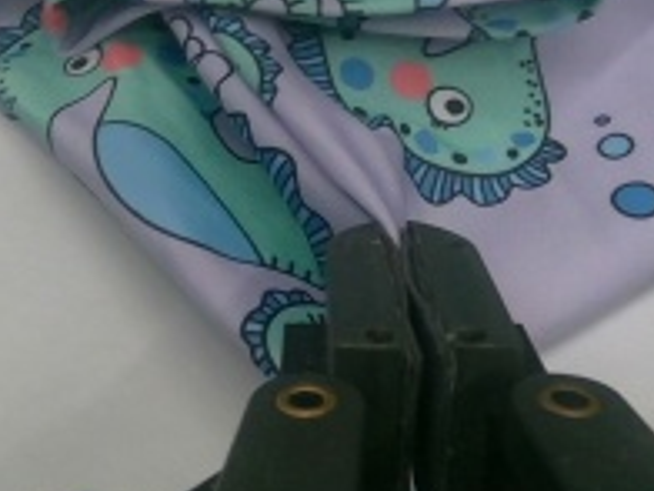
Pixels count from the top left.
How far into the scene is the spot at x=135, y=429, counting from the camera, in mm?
111 mm
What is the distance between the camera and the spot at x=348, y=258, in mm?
95 mm
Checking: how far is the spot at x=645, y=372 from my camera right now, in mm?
95 mm
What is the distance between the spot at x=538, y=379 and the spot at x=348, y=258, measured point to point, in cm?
3.1 cm
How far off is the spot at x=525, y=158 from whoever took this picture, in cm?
11.8 cm
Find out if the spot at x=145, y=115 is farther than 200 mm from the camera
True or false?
false
